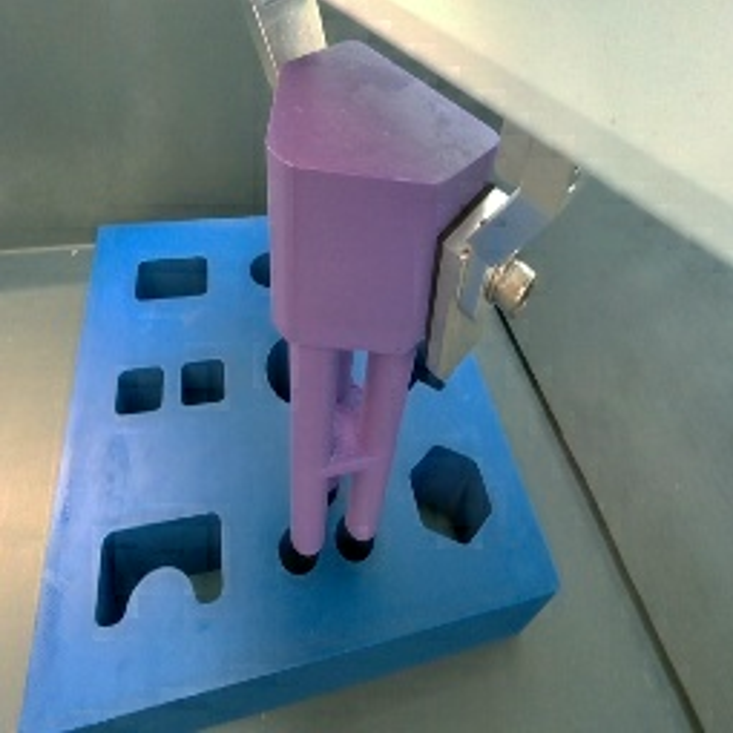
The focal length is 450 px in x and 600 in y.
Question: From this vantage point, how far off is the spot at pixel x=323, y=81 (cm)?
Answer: approx. 12.0 centimetres

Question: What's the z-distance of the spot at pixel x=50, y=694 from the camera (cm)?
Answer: approx. 16.5 centimetres

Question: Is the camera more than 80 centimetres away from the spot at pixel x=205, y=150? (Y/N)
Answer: N

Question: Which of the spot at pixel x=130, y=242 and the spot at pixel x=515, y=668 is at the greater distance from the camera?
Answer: the spot at pixel x=130, y=242

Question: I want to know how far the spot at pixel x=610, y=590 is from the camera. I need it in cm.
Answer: approx. 27.2 centimetres

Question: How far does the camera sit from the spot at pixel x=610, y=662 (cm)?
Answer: approx. 25.1 centimetres

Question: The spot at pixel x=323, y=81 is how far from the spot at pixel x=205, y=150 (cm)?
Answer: approx. 27.3 centimetres

